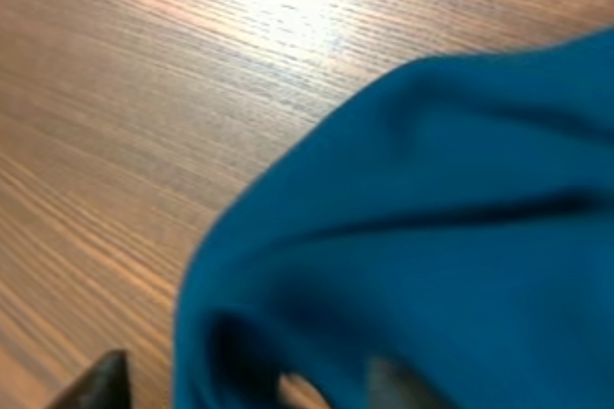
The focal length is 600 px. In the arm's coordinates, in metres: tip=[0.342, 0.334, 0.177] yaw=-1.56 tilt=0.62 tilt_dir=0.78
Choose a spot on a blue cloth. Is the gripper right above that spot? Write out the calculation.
Blue cloth: pixel (552, 226)
Where the gripper would land: (439, 252)
Offset right in the image ≈ 0.040 m
Offset up in the image ≈ 0.012 m
Image right, in the arm's axes = (cos(yaw), sin(yaw)) = (cos(-1.56), sin(-1.56)) = (0.011, -1.000)
Image up, in the arm's axes = (-sin(yaw), cos(yaw)) = (1.000, 0.011)
Move = offset right * image right + offset up * image up = 0.040 * (0.011, -1.000) + 0.012 * (1.000, 0.011) = (0.012, -0.040) m
Goal = tip + move = (0.342, 0.334) + (0.012, -0.040) = (0.354, 0.294) m
Length of the move = sqrt(0.012^2 + (-0.040)^2) = 0.042 m
Lined up (within 0.02 m)? 0.042 >= 0.02, so no
